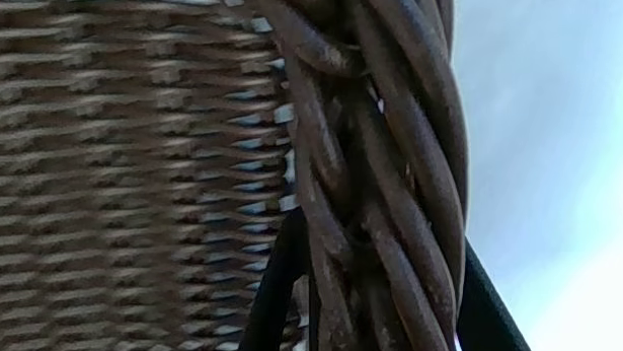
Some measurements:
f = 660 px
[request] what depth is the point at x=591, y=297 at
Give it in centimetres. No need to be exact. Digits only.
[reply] 21
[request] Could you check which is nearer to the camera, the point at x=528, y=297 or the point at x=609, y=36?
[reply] point at x=609, y=36
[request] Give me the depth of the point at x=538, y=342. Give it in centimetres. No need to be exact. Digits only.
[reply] 22
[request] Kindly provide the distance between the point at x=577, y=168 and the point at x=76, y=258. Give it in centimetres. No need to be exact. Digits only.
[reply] 15
